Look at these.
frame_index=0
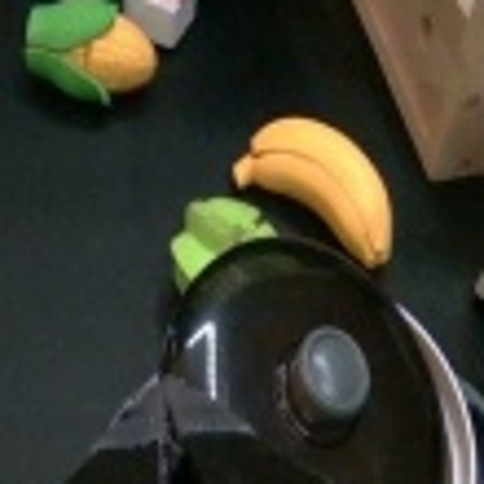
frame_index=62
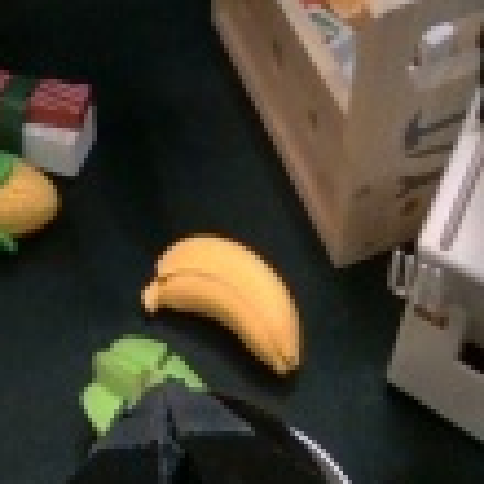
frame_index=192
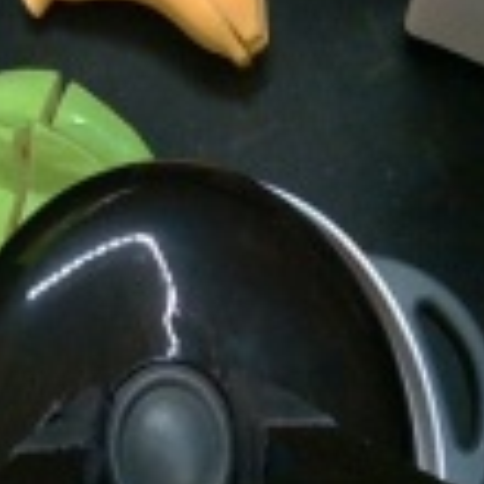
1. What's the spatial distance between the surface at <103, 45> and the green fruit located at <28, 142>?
5.8 centimeters.
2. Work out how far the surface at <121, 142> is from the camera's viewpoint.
20.8 centimeters.
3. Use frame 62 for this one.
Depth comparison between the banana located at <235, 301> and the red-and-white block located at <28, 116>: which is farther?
The red-and-white block.
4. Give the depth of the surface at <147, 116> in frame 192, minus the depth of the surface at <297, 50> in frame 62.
-17.0 centimeters.
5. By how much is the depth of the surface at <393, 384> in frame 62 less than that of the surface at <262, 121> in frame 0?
5.9 centimeters.
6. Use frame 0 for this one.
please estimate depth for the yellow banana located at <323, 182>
37.1 centimeters.
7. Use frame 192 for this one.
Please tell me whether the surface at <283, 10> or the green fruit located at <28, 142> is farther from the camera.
The surface at <283, 10>.
